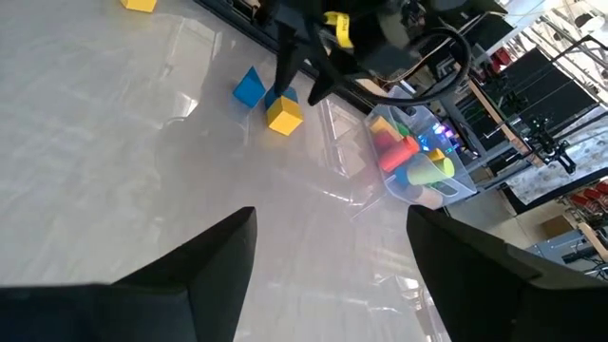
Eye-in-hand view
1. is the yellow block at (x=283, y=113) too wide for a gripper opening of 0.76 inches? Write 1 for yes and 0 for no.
1
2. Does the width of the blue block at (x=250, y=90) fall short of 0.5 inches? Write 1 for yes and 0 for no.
0
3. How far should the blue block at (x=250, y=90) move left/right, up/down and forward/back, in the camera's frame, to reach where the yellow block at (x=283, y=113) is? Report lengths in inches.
Right by 1.5 inches, down by 1.1 inches, back by 0.1 inches
